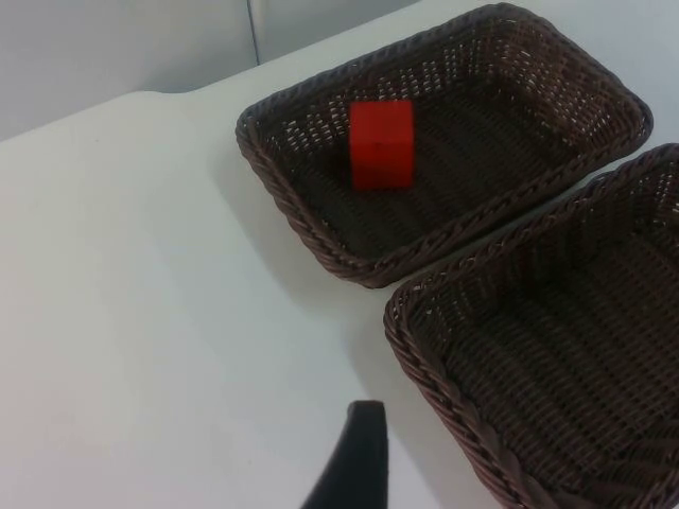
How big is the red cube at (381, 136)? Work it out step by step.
True size ≈ 6.8 cm
Edges: (380, 101), (384, 187)
Size in the image = √((384 - 380)² + (187 - 101)²) = 86 px
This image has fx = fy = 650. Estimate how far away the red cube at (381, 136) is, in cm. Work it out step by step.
Distance from the camera = focal length × true size / size in the image = 650 × 6.8 / 86 = 51.4 cm
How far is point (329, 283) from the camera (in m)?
0.508
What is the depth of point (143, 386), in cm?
46.5
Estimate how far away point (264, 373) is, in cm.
46.8
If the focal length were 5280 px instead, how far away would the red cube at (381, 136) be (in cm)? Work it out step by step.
Distance from the camera = focal length × true size / size in the image = 5280 × 6.8 / 86 = 417.5 cm
